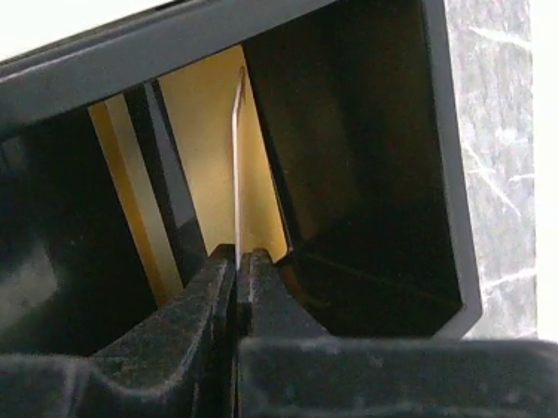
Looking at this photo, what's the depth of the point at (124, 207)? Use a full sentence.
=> Along the camera's viewing axis, the point at (124, 207) is 18.0cm out.
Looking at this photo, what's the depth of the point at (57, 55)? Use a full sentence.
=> Along the camera's viewing axis, the point at (57, 55) is 8.7cm out.
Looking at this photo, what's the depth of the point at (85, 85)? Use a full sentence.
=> Along the camera's viewing axis, the point at (85, 85) is 8.9cm out.
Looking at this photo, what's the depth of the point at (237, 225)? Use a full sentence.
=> Along the camera's viewing axis, the point at (237, 225) is 20.4cm out.
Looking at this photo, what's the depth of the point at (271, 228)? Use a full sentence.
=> Along the camera's viewing axis, the point at (271, 228) is 22.1cm out.
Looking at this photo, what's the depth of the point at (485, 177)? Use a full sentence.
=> Along the camera's viewing axis, the point at (485, 177) is 33.2cm out.
